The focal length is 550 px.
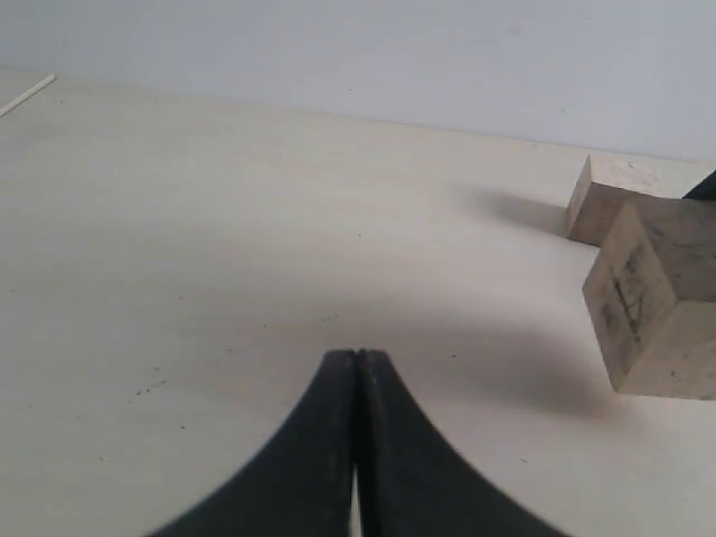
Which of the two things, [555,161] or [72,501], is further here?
[555,161]

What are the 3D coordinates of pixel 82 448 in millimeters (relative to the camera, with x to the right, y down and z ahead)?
(-141, 105, 287)

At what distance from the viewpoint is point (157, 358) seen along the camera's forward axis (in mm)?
339

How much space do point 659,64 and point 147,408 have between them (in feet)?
1.996

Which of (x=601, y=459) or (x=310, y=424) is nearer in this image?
(x=310, y=424)

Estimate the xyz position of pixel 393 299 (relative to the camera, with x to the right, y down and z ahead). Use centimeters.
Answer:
(2.7, 4.1, 40.2)

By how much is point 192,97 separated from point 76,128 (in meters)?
0.142

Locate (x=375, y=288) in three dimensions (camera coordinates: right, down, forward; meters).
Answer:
(0.015, 0.033, 0.411)

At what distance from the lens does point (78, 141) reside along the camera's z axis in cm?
55.4

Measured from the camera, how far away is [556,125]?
653mm

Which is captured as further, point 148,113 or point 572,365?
point 148,113

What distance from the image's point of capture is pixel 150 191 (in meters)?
0.491

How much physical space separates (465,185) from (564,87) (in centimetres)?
18.5

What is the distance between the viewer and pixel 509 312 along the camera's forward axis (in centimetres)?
40.0

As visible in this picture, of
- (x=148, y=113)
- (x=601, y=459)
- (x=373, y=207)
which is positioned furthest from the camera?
(x=148, y=113)

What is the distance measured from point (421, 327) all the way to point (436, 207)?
0.543 ft

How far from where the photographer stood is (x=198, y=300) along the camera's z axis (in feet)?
1.260

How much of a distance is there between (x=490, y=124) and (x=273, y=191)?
11.64 inches

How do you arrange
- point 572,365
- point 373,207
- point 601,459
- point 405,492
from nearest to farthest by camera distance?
point 405,492 < point 601,459 < point 572,365 < point 373,207

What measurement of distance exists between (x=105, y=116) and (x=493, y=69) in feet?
1.418

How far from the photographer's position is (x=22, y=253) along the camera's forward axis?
16.07 inches

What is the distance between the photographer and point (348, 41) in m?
0.621

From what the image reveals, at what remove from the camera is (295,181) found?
52.8cm
